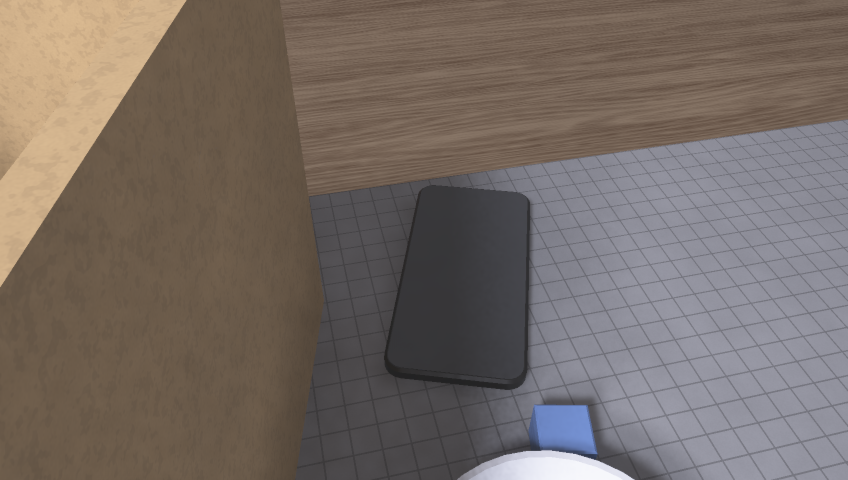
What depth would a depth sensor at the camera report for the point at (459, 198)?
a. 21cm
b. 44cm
b
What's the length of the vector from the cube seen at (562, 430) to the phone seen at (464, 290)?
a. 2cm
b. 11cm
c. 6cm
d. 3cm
b
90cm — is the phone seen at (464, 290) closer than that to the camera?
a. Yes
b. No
a
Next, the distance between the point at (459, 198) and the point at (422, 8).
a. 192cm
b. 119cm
a
